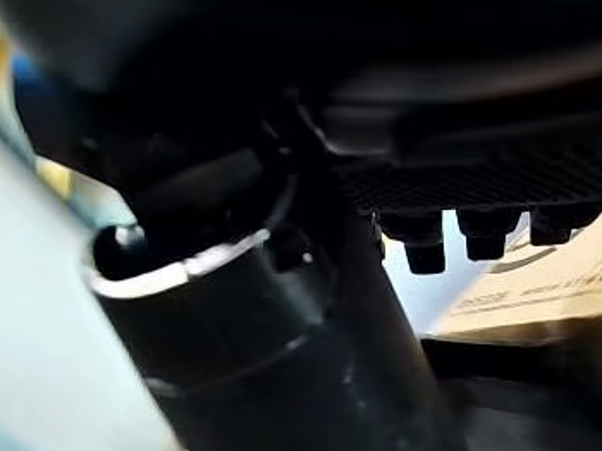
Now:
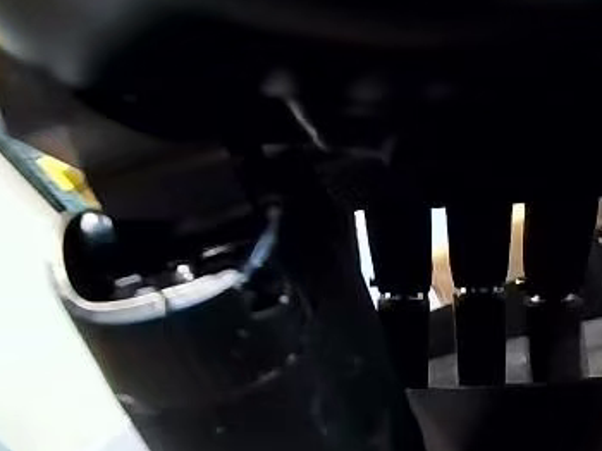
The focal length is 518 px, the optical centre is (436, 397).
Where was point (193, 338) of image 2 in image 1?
on the gripper
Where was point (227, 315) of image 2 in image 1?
on the gripper
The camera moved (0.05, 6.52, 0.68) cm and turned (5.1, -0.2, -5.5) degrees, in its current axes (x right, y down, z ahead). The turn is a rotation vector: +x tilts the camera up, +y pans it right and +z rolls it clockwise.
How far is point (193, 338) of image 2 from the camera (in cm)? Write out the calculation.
Same point in image 1: it moves with the camera, so can't triangulate
Depth ~ 5.6 cm
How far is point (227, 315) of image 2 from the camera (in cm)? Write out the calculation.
Same point in image 1: it moves with the camera, so can't triangulate
Depth ~ 5.6 cm
